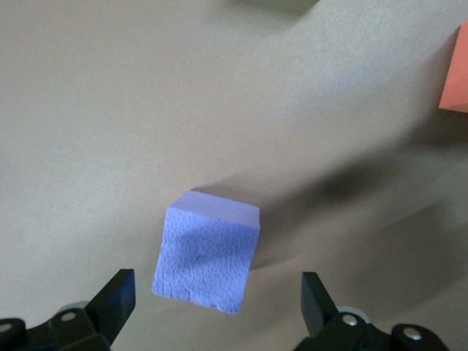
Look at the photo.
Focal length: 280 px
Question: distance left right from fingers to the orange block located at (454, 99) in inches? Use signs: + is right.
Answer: +6.4

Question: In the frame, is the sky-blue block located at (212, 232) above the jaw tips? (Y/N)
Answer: Y

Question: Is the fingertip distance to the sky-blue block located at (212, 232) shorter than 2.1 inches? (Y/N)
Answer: Y

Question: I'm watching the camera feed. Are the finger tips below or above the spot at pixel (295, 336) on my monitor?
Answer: above

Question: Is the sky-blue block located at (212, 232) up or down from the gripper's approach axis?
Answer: up

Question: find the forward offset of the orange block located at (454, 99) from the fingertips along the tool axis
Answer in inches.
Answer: 1.7

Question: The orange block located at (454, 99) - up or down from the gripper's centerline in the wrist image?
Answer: up

